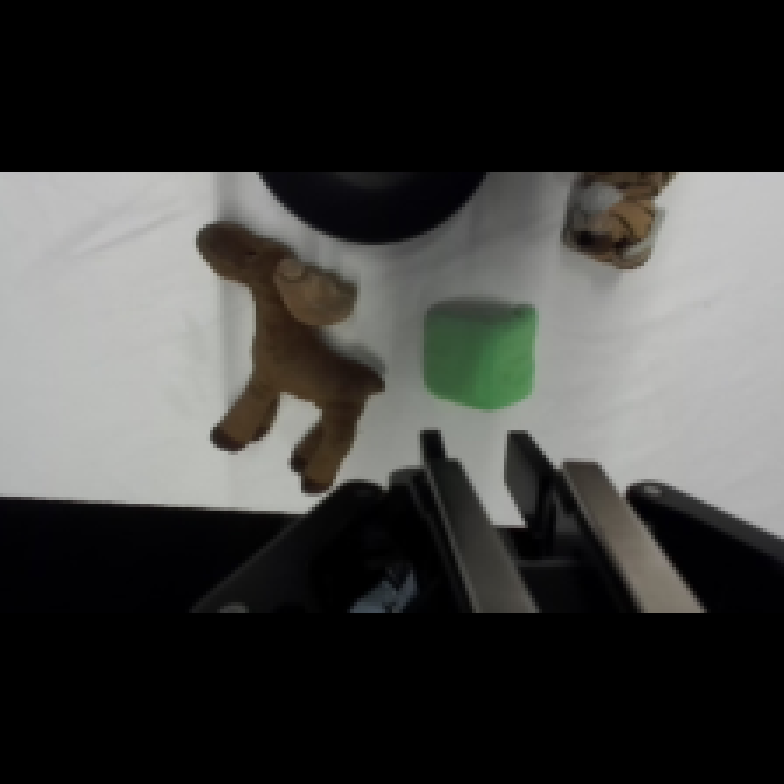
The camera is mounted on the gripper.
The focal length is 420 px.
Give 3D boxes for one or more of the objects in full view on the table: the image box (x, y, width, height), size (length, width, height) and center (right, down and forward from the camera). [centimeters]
1. brown moose plush toy: [196, 224, 189, 270]; [21.7, 13.4, 6.4]; [-7.8, -2.2, 35.8] cm
2. green cube: [424, 304, 115, 106]; [10.1, 8.3, 4.3]; [7.9, -3.0, 36.9] cm

